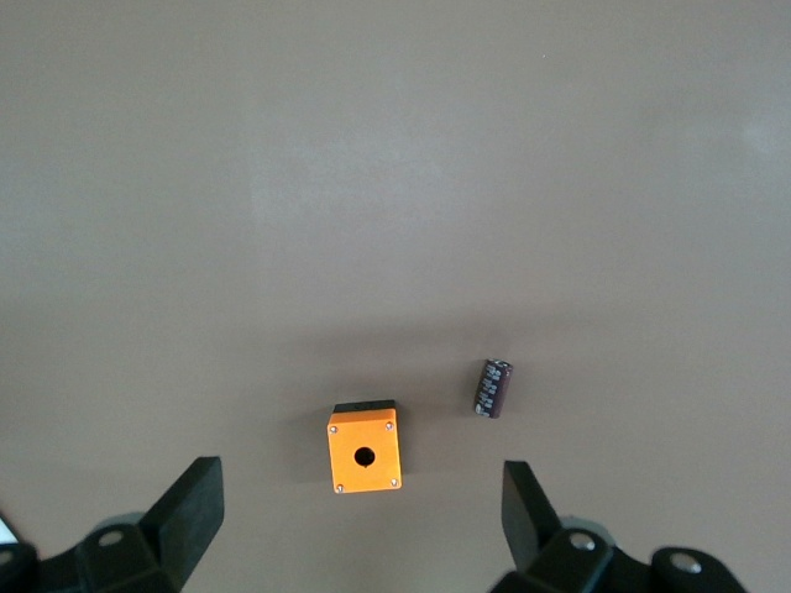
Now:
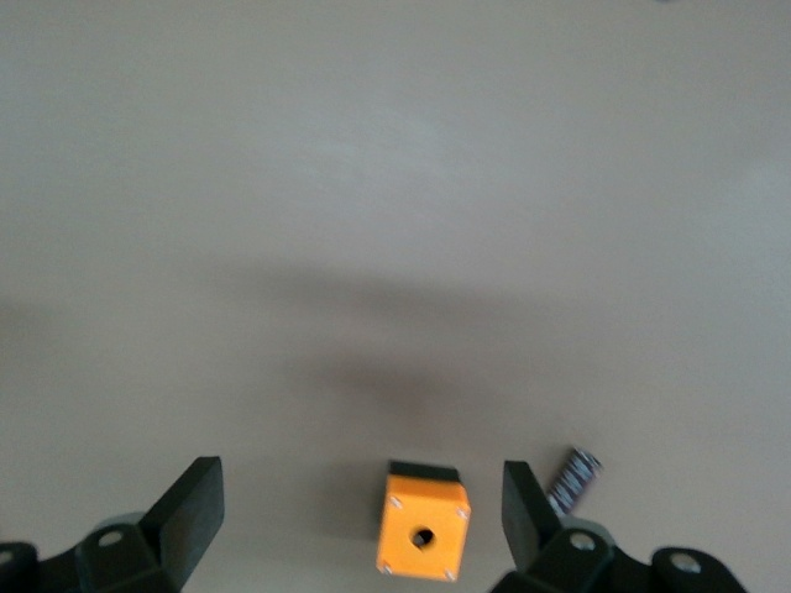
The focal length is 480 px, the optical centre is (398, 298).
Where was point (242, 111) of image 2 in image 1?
[145, 145]
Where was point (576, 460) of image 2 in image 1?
[490, 368]
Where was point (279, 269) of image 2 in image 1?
[205, 264]
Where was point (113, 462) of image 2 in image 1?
[110, 456]
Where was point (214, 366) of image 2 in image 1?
[172, 356]
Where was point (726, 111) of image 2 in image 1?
[534, 46]
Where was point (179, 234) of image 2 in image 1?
[119, 254]
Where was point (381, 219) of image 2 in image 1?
[275, 204]
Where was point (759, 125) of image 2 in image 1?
[565, 51]
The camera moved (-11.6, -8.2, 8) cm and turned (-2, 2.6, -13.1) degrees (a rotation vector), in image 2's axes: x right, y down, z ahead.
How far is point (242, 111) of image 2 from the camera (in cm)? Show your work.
In image 1: (145, 145)
Lens distortion: small
Corrected for the turn = (145, 145) rotated by (2, -2.6, 13.1) degrees = (158, 64)
Disparity in x = 158 - 242 = -84 px
Pixels from centre = 158 - 398 = -240 px
Depth = (focal length * move right - pixels from centre * move ahead) / disparity = (480 * (-11.6) - (-240) * 8) / (-84) = (-5568 - (-1920)) / (-84) = -3648 / (-84) = 43.4 cm
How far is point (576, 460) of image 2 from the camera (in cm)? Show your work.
In image 1: (490, 368)
Lens distortion: small
Corrected for the turn = (490, 368) rotated by (2, -2.6, 13.1) degrees = (451, 367)
Disparity in x = 451 - 576 = -125 px
Pixels from centre = 451 - 398 = 53 px
Depth = (focal length * move right - pixels from centre * move ahead) / disparity = (480 * (-11.6) - 53 * 8) / (-125) = (-5568 - 424) / (-125) = -5992 / (-125) = 47.9 cm
